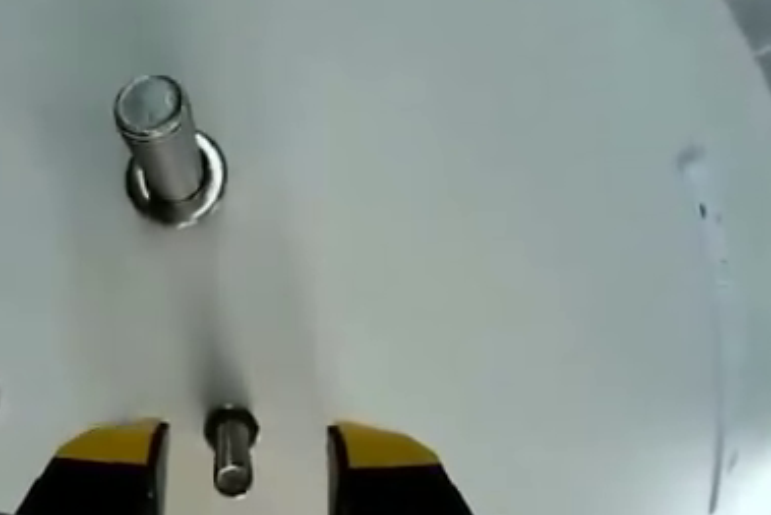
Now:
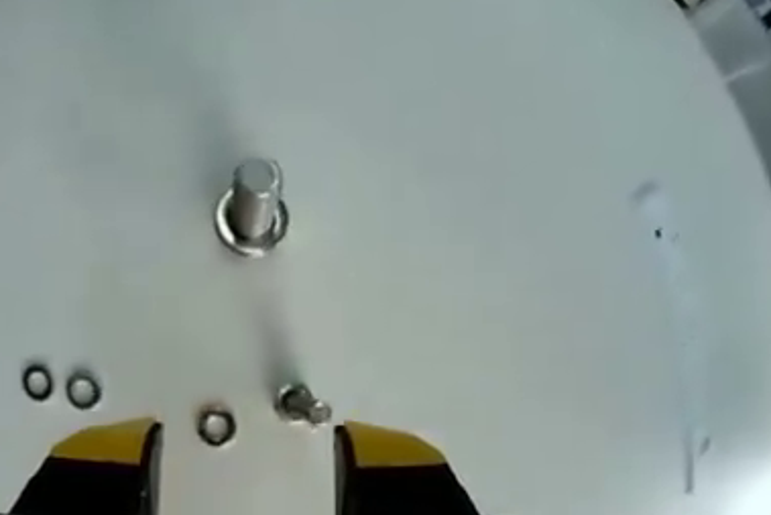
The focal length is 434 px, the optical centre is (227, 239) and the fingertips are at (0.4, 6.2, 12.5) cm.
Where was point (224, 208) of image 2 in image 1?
[139, 167]
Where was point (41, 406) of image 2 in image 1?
out of view
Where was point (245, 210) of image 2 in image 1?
[151, 164]
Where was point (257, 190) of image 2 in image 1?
[147, 129]
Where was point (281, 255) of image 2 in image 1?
[223, 225]
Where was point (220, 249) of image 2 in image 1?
[141, 218]
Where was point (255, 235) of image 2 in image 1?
[177, 197]
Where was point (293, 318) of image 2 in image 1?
[232, 301]
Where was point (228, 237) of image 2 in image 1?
[145, 201]
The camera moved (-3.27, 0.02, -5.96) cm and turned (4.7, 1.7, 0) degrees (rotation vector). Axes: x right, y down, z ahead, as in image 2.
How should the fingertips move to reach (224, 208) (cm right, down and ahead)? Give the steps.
Match in image 1: (139, 167)
Lens distortion: small
Corrected for the turn = (139, 167) rotated by (-4.7, -1.7, 0) degrees = (126, 203)
Shift in x = 126 − 224 = -98 px
Pixels from centre = 126 − 227 = -101 px
Depth = (focal length × move right − pixels from centre × move ahead) / shift = (434 × (-3.27) − (-101) × (-5.96)) / (-98) = (-1419.18 − 601.96) / (-98) = -2021.14 / (-98) = 20.6 cm
Right of the camera = (x − centre x) × depth / focal length = (224 − 227) × 20.6 / 434 = -0.1 cm
Down from the camera = (y − centre y) × depth / focal length = (208 − 239) × 20.6 / 434 = -1.5 cm
From the fingertips = (right, down, depth) − fingertips = (-0.1, -1.5, 20.6) − (0.4, 6.2, 12.5) = (-0.5, -7.7, 8.1) cm
Would the fingertips close on that exact spot? no
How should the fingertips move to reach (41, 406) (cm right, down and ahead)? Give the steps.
Match in image 1: out of view, so can't triangulate
Depth ≈ 19.5 cm
Right of the camera ≈ -9.5 cm
Down from the camera ≈ 8.5 cm
From the fingertips = (right, down, depth) − fingertips = (-9.5, 8.5, 19.5) − (0.4, 6.2, 12.5) = (-9.9, 2.3, 7.0) cm
Would the fingertips close on that exact spot? no
